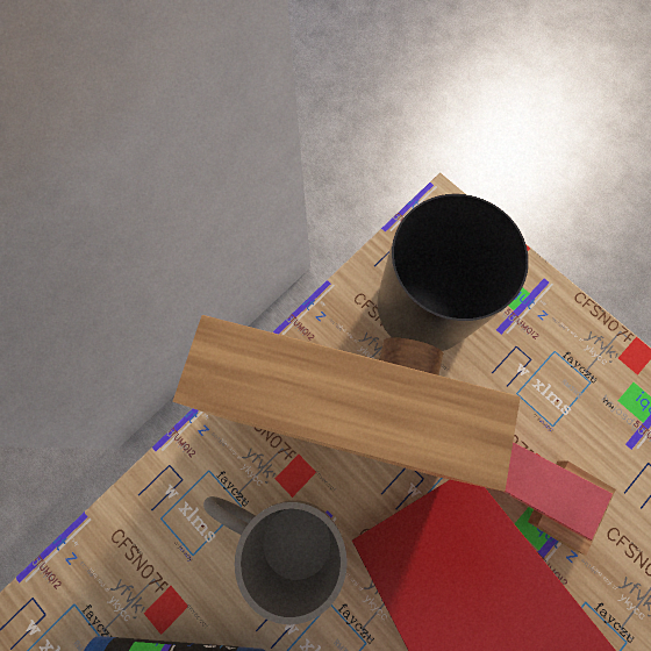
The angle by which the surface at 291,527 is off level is 0°.
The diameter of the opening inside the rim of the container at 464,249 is 4 in.
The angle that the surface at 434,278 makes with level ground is 0°.
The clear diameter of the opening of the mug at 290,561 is 3 in.
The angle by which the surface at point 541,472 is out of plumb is 70°.
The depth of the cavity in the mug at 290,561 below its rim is 3 in.
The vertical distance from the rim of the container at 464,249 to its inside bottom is 5 in.
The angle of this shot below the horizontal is 76°.
